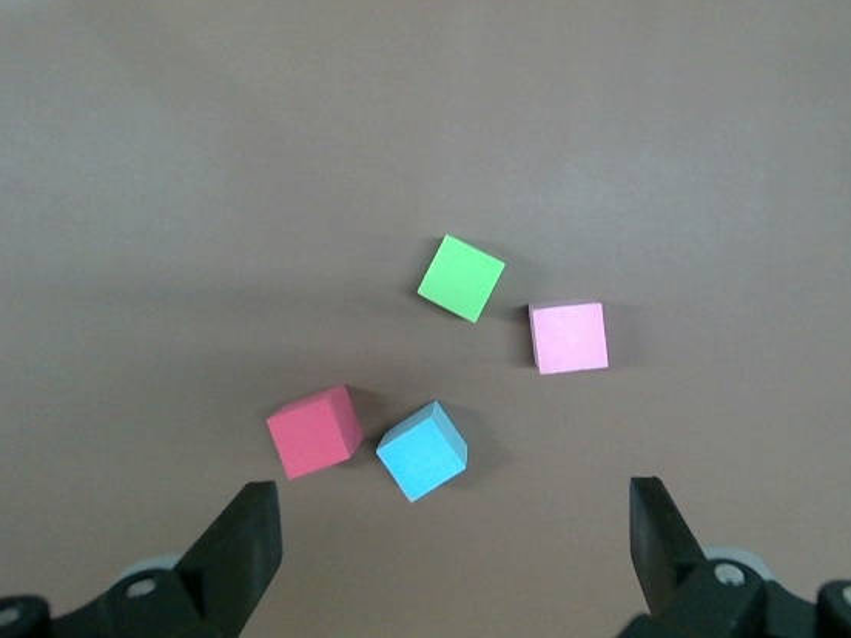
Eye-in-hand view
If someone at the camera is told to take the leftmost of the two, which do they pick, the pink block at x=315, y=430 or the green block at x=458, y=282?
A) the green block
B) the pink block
B)
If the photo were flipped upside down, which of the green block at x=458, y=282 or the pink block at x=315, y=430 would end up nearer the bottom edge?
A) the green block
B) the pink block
A)
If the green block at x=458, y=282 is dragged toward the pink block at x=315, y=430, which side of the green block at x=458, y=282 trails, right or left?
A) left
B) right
B)
